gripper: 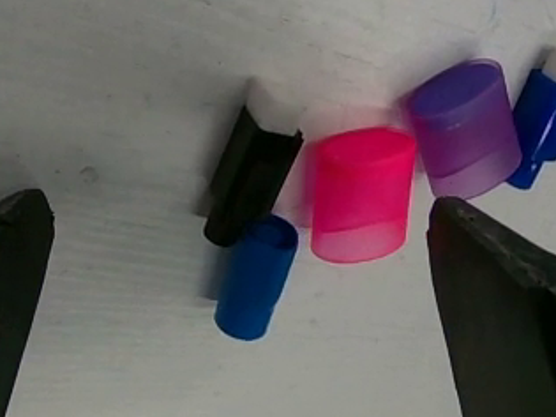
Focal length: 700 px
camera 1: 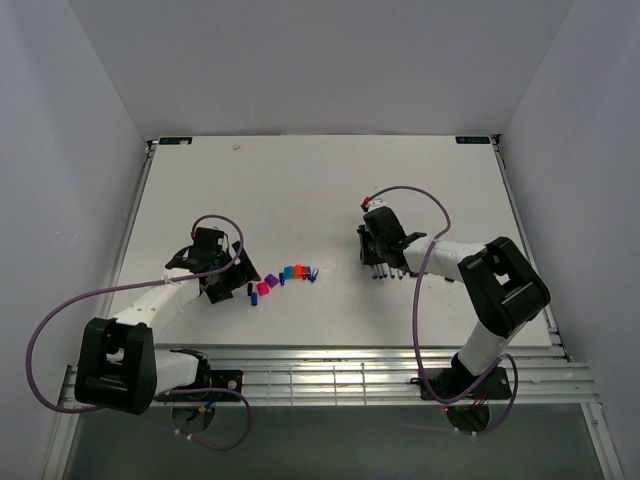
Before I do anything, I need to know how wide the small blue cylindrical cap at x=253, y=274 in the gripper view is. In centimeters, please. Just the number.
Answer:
1.6
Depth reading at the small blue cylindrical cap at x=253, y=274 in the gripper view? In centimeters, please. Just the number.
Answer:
17.1
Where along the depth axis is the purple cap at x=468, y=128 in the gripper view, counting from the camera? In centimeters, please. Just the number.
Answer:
16.9
